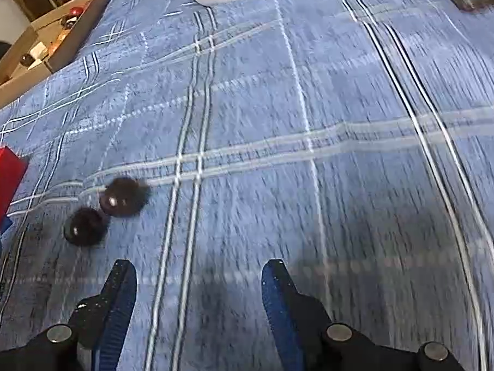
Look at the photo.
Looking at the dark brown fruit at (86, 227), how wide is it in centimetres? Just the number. 2.6
